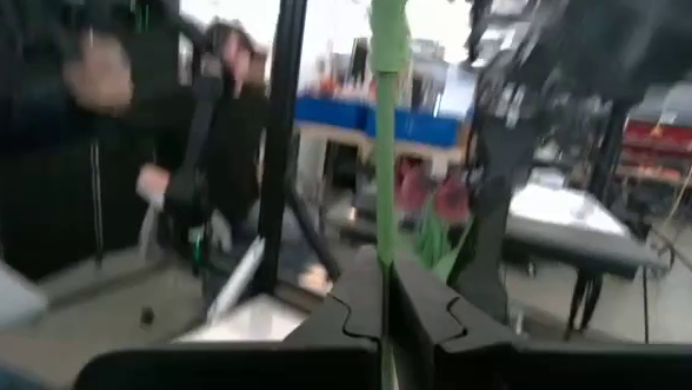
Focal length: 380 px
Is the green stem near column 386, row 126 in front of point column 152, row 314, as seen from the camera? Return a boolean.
true
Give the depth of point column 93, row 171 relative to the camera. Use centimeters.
231.9
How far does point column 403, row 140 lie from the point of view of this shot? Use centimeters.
216.3
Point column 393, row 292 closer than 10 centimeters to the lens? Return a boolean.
true
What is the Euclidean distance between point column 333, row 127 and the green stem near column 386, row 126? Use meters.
2.273
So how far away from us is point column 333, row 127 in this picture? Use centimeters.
233.0
